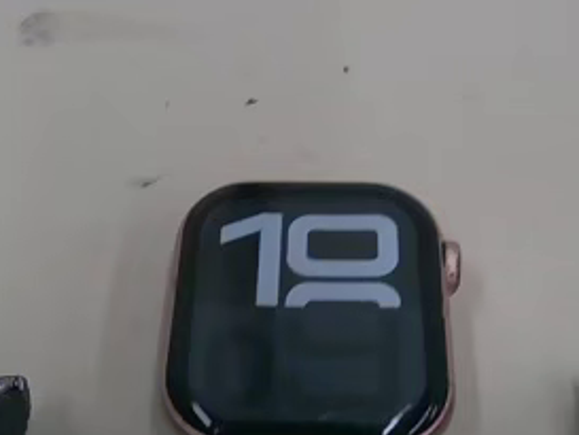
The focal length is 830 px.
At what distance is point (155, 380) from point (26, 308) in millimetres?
22

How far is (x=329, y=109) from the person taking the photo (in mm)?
136

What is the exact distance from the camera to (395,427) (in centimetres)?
9.6

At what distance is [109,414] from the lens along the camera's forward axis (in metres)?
0.10

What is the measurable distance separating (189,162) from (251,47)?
28 mm

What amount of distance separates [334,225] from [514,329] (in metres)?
0.03

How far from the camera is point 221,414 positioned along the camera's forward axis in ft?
0.32

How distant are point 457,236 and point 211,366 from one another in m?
0.04

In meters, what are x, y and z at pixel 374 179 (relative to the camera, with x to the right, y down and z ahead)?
(0.012, -0.005, 0.126)

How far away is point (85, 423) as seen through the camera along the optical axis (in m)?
0.10

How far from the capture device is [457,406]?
10.4 cm

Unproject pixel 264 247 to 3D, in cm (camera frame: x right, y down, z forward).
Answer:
(-0.3, 0.4, 10.9)

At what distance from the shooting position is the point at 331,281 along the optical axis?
10.6 cm

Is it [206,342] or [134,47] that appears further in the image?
[134,47]

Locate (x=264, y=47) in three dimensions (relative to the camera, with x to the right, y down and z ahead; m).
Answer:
(-0.005, -0.028, 0.146)

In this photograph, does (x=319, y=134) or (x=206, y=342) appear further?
(x=319, y=134)

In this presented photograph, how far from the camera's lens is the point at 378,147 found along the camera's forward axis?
0.426ft

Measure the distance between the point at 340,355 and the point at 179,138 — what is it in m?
0.05

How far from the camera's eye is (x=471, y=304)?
112 mm
